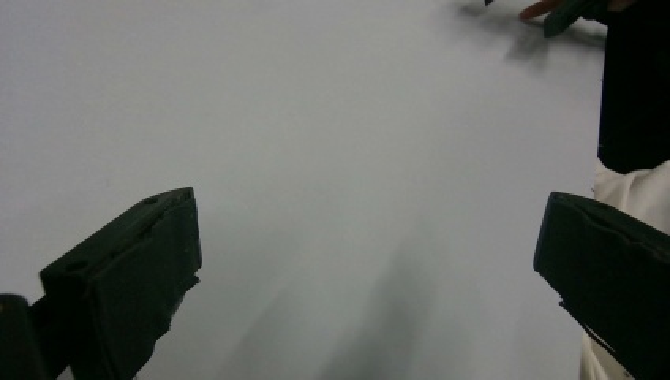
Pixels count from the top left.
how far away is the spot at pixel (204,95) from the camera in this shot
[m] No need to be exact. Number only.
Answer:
0.20
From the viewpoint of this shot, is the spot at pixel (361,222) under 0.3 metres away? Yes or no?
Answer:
Yes
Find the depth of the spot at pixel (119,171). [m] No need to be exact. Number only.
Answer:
0.15
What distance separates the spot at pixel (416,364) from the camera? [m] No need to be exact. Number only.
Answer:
0.13
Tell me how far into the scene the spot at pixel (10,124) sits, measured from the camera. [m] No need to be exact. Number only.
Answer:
0.16
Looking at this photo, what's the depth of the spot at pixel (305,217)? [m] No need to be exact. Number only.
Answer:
0.16
